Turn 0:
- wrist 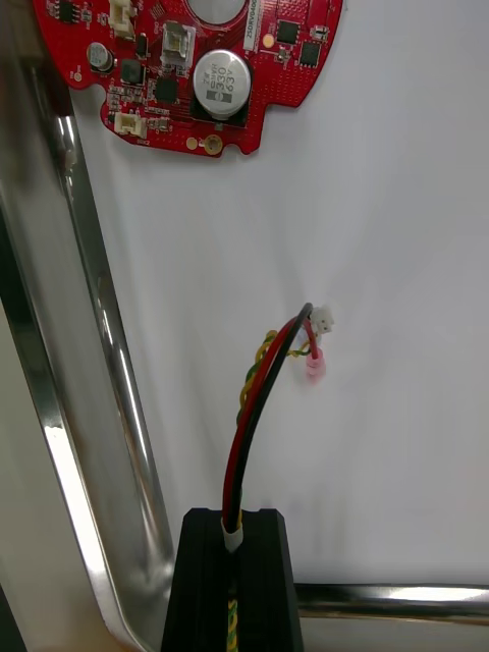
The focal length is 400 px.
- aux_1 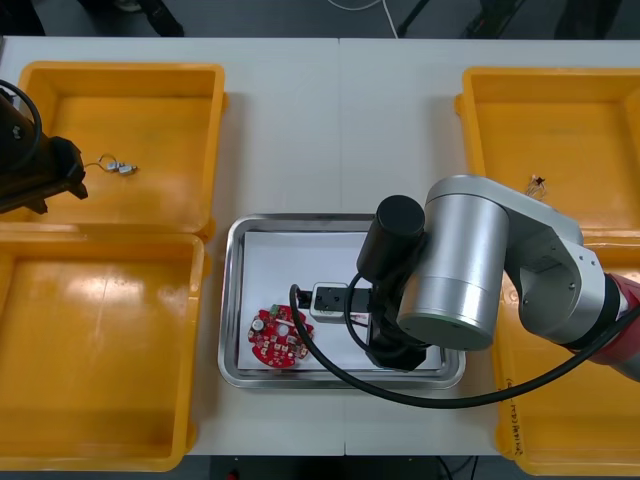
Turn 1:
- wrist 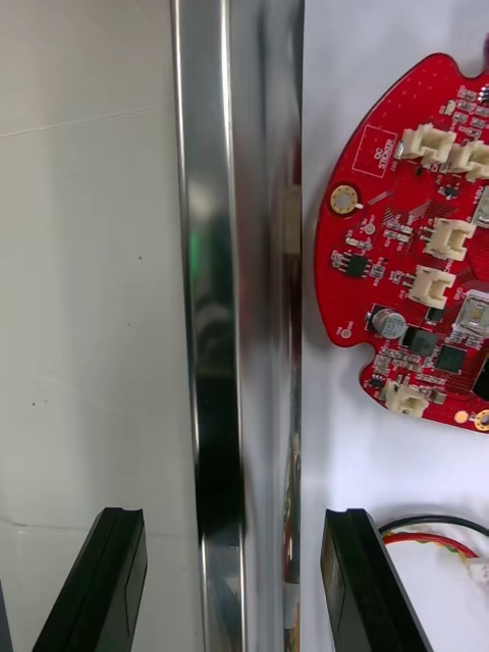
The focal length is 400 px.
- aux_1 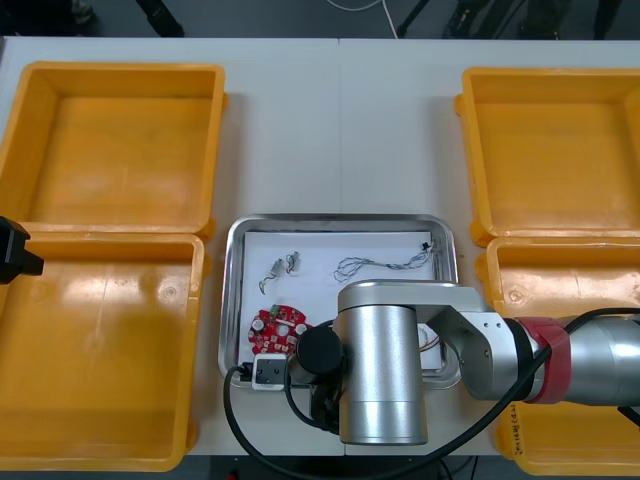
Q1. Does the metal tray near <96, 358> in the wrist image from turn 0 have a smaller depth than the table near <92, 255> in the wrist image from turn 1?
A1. no

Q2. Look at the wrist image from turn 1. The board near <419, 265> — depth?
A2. roughly 3.6 inches

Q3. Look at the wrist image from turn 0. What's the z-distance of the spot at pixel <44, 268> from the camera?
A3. roughly 5.2 inches

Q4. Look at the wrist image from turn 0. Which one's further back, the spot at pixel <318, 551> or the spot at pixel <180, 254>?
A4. the spot at pixel <318, 551>

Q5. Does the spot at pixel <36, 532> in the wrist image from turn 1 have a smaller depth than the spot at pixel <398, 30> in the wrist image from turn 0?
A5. no

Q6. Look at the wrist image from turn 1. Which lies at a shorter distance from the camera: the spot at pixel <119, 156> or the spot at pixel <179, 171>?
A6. the spot at pixel <179, 171>

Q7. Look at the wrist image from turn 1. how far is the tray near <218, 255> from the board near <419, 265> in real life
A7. roughly 1.9 inches

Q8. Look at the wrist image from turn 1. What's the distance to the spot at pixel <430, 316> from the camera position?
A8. roughly 3.8 inches

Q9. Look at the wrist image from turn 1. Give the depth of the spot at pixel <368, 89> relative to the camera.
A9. roughly 3.7 inches

